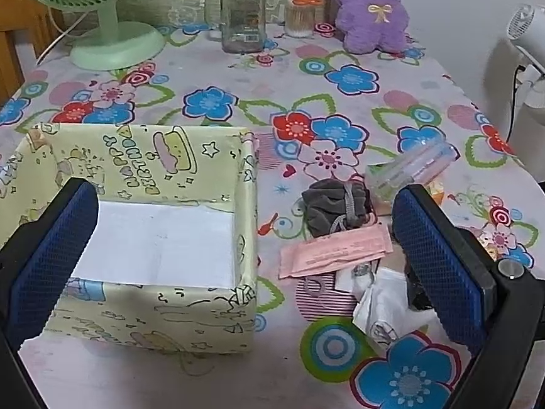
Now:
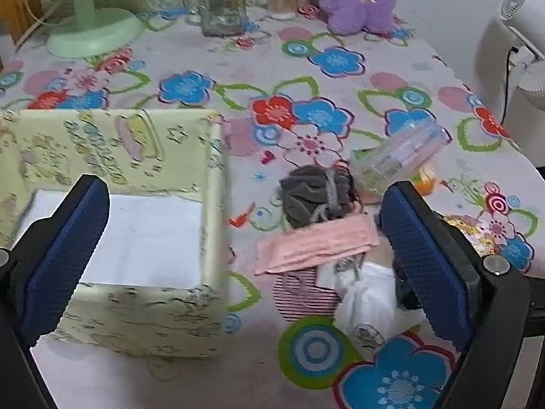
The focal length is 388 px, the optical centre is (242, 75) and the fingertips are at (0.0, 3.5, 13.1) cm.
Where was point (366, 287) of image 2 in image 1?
[380, 290]
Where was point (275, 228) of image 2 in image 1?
[296, 237]
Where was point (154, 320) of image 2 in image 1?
[194, 318]
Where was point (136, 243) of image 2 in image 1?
[167, 249]
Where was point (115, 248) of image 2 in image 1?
[147, 253]
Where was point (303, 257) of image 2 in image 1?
[324, 263]
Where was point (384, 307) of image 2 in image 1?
[397, 308]
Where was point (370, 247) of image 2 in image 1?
[385, 254]
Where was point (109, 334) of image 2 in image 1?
[149, 332]
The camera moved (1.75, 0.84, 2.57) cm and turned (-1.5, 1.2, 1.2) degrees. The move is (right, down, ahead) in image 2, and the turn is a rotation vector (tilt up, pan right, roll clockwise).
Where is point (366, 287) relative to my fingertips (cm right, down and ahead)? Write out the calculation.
Match in image 1: (380, 290)
Lens distortion: too large to triangulate
Depth: about 20.9 cm
Right of the camera: about 7.7 cm
Down from the camera: about 13.3 cm
From the fingertips = (right, down, depth) - fingertips = (7.7, 13.3, 20.9) - (0.0, 3.5, 13.1) = (7.7, 9.8, 7.8) cm
Between the fingers? no
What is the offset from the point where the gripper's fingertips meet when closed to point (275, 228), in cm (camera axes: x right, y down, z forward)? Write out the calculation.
Match in image 1: (296, 237)
Lens distortion: too large to triangulate
Depth: about 30.4 cm
Right of the camera: about 2.7 cm
Down from the camera: about 12.8 cm
From the fingertips = (right, down, depth) - fingertips = (2.7, 12.8, 30.4) - (0.0, 3.5, 13.1) = (2.7, 9.3, 17.3) cm
Between the fingers? no
